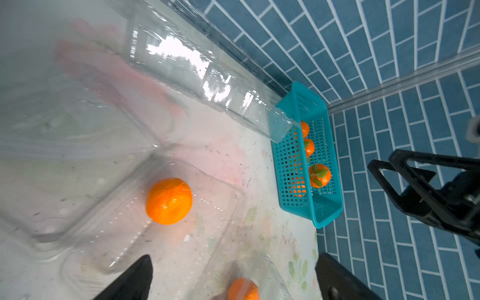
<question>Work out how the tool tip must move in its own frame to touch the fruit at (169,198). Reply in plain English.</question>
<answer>In the tool frame, the offset from the fingertips to the fruit at (169,198) is 8.3 centimetres left, 4.8 centimetres down and 10.5 centimetres forward.</answer>
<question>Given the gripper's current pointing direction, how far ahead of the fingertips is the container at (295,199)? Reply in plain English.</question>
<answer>28.4 centimetres forward.</answer>
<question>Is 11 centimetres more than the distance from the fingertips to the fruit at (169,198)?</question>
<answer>No</answer>
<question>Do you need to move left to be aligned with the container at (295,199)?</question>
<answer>No</answer>
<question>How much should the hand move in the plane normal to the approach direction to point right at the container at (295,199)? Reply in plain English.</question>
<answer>The gripper should go 15.9 centimetres right and 19.7 centimetres down.</answer>
